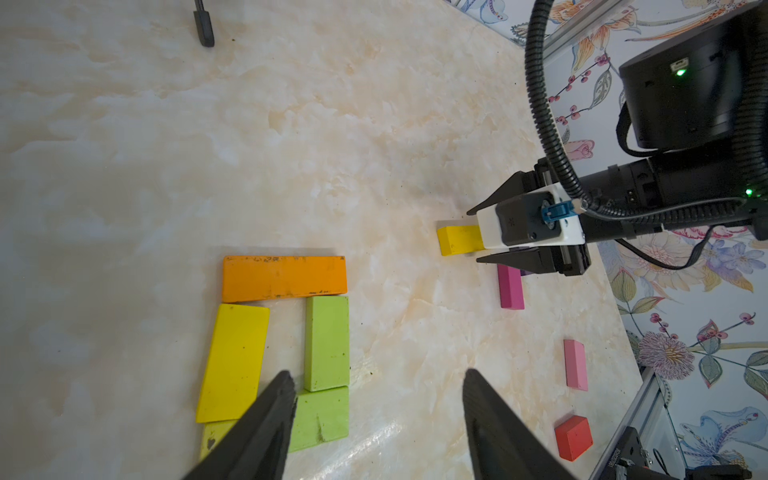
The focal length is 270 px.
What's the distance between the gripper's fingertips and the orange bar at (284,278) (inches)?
Looks like 4.7 inches.
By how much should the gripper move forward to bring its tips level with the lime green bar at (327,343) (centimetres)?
It's 7.8 centimetres.
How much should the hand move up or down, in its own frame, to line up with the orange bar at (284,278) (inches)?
The up/down offset of the orange bar at (284,278) from the tool axis, in gripper coordinates, is 0.9 inches down.
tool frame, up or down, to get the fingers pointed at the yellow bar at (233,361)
To aim directly at the yellow bar at (233,361), the end effector must shift, in its own frame, down.
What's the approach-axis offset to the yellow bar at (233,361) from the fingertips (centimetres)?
The yellow bar at (233,361) is 5.0 centimetres ahead.
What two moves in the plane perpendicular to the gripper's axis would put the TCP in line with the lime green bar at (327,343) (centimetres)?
Move 3.9 centimetres to the left and 6.6 centimetres down.
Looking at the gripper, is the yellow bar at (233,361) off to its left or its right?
Left for the yellow bar at (233,361).
